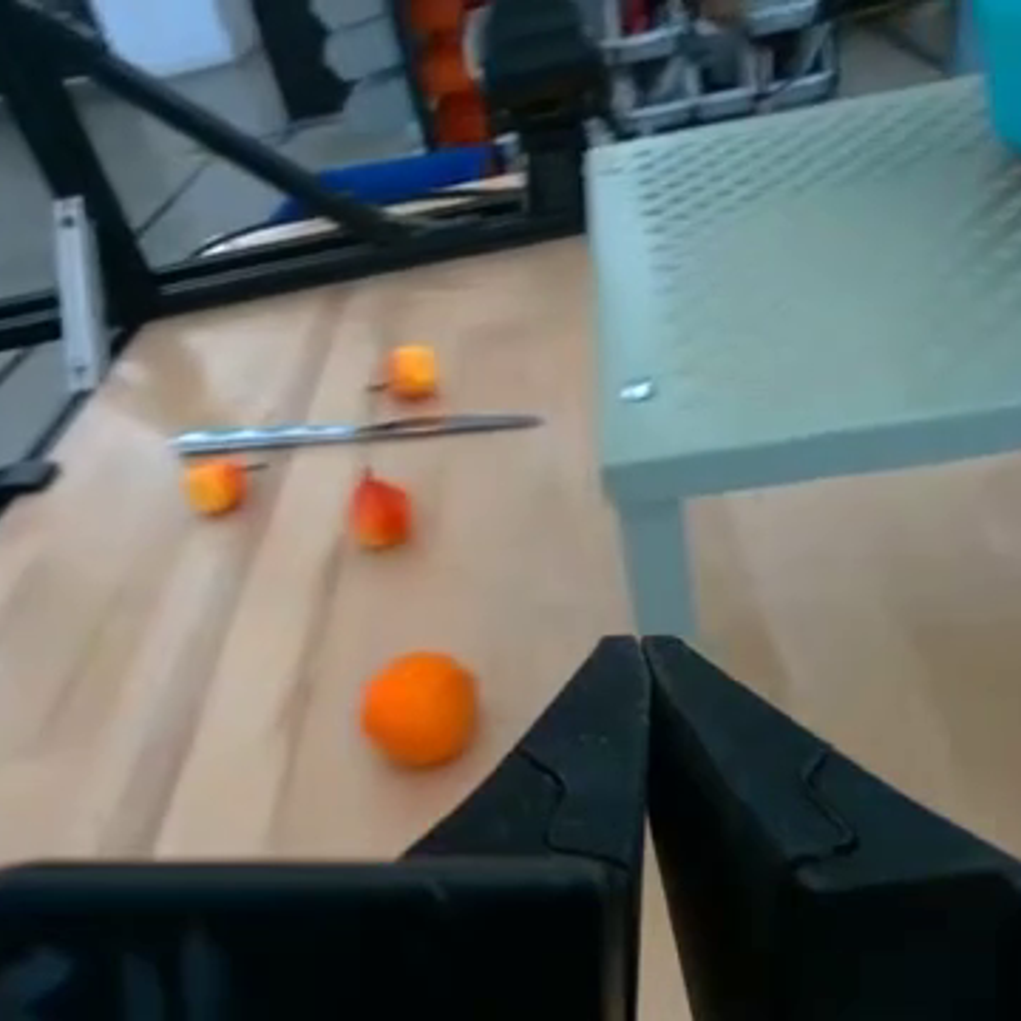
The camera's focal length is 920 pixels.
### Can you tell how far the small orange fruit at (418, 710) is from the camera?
Maybe 0.32 meters.

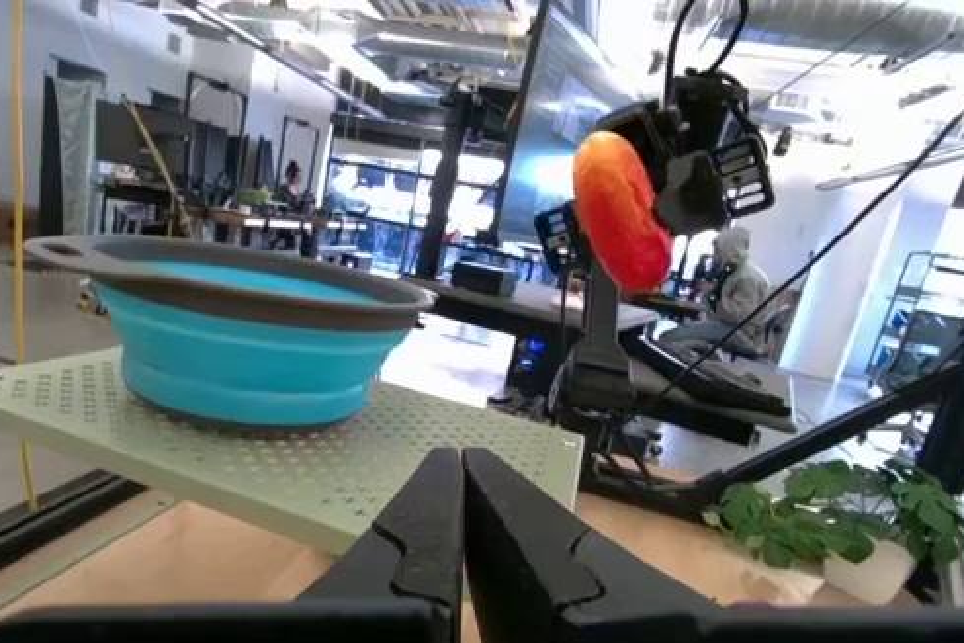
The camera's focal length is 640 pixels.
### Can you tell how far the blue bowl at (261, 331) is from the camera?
Maybe 0.29 meters.

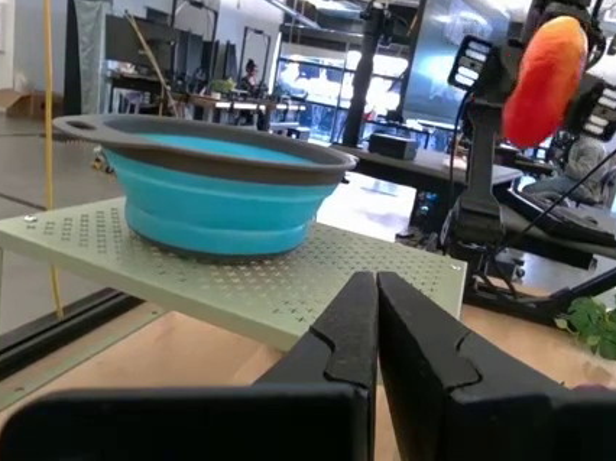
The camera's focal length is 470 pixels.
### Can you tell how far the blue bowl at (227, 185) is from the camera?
Maybe 0.29 meters.

